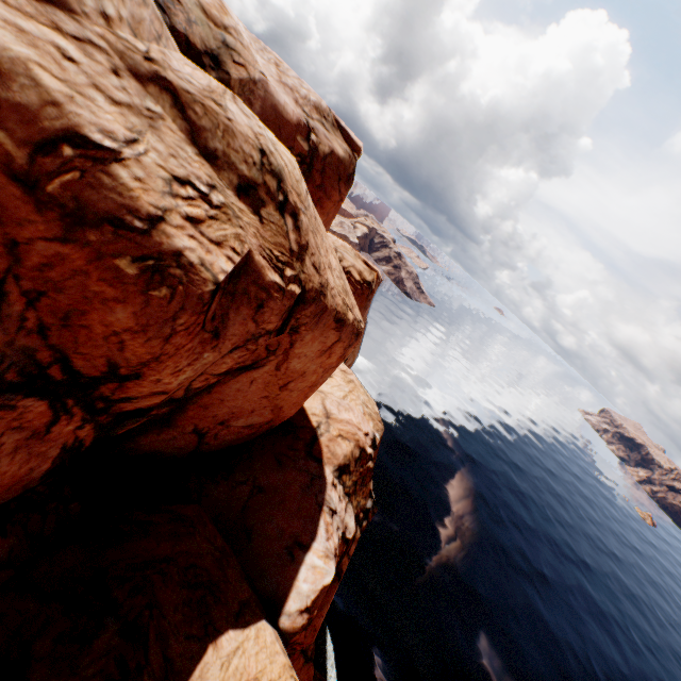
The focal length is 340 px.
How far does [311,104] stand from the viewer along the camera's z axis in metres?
17.4

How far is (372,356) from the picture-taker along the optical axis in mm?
71375

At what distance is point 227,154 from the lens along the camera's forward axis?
356 inches

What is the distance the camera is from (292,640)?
16.1 m

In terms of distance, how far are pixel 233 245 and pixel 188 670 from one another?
11.1m

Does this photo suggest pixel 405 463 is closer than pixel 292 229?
No

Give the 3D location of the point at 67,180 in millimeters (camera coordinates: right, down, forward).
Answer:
(-4543, -2666, 5668)

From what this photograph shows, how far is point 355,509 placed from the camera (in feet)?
65.6

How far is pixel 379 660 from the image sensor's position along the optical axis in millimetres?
28125

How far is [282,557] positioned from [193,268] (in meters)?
13.7

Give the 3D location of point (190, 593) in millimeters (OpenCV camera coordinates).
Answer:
(-4397, 7433, 10016)

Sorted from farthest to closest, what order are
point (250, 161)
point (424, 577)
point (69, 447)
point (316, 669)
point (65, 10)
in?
point (424, 577), point (316, 669), point (250, 161), point (69, 447), point (65, 10)

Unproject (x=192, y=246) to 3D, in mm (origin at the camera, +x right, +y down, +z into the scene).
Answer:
(-3109, -1973, 7133)

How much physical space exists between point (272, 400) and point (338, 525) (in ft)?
24.8

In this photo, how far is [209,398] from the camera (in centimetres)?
1274

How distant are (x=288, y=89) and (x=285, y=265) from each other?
35.0 ft

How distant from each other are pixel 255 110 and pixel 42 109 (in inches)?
371

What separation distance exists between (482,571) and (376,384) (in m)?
31.3

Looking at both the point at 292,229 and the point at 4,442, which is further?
the point at 292,229

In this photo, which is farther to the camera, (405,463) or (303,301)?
(405,463)

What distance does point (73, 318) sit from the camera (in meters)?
6.12

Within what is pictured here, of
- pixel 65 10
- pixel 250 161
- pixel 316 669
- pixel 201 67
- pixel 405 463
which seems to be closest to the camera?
pixel 65 10

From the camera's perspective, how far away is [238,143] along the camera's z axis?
9.34m
